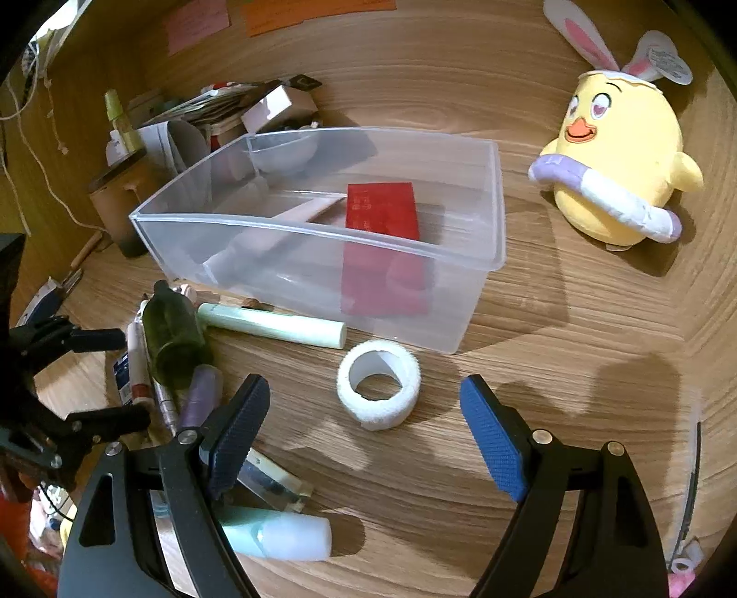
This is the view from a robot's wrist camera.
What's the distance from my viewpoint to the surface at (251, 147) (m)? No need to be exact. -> 0.26
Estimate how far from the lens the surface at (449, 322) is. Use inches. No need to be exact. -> 5
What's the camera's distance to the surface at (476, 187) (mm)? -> 221
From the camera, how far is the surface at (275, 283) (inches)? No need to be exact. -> 6
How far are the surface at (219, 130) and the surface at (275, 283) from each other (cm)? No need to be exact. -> 26
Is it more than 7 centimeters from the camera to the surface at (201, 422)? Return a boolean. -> true
